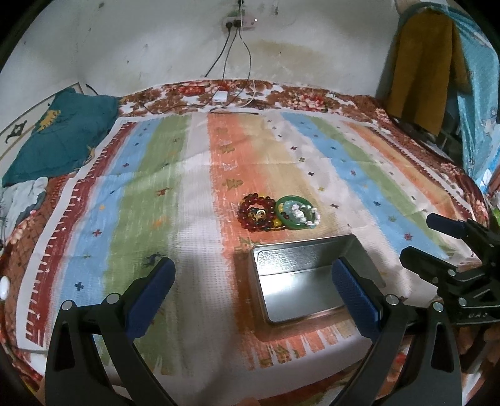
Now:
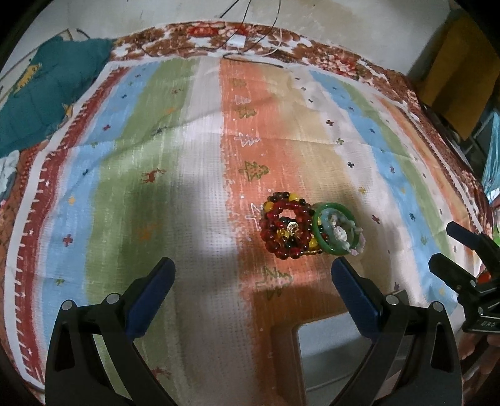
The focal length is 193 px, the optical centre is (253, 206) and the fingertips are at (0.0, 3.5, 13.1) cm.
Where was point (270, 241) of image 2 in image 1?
[243, 221]
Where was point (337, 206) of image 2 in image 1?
[296, 198]
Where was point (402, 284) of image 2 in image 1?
[369, 249]
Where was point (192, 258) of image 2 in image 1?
[188, 234]
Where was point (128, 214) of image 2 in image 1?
[146, 213]
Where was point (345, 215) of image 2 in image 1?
[303, 203]
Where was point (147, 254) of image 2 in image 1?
[158, 233]
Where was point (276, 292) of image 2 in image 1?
[249, 254]
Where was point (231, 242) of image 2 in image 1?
[216, 222]
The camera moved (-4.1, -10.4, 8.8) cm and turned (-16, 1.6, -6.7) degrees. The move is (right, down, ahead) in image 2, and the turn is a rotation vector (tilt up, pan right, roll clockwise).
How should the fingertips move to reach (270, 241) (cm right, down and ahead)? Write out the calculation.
Match in image 1: (243, 221)
Lens distortion: small
Corrected for the turn = (243, 221) rotated by (16, -1.6, 6.7) degrees = (239, 165)
Shift in y = 165 - 241 = -76 px
Pixels from centre = 165 - 206 = -41 px
Depth = (focal length * move down - pixels from centre * move ahead) / shift = (193 * (-10.4) - (-41) * 8.8) / (-76) = (-2007.2 - (-360.8)) / (-76) = -1646.4 / (-76) = 21.7 cm
Right of the camera = (x - centre x) * depth / focal length = (270 - 253) * 21.7 / 193 = 1.9 cm
Down from the camera = (y - centre y) * depth / focal length = (241 - 206) * 21.7 / 193 = 3.9 cm
Offset = (right, down, depth) - fingertips = (1.9, 3.9, 21.7) - (0.0, 3.5, 13.1) = (1.9, 0.4, 8.6) cm
Between the fingers? no
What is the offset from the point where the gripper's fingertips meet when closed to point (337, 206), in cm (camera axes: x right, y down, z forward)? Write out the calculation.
Match in image 1: (296, 198)
Lens distortion: small
Corrected for the turn = (296, 198) rotated by (16, -1.6, 6.7) degrees = (296, 147)
Shift in y = 147 - 206 = -59 px
Pixels from centre = 147 - 206 = -59 px
Depth = (focal length * move down - pixels from centre * move ahead) / shift = (193 * (-10.4) - (-59) * 8.8) / (-59) = (-2007.2 - (-519.2)) / (-59) = -1488 / (-59) = 25.2 cm
Right of the camera ~ 11.8 cm
Down from the camera ~ 0.0 cm
Offset = (right, down, depth) - fingertips = (11.8, 0.0, 25.2) - (0.0, 3.5, 13.1) = (11.8, -3.5, 12.1) cm
Between the fingers? no
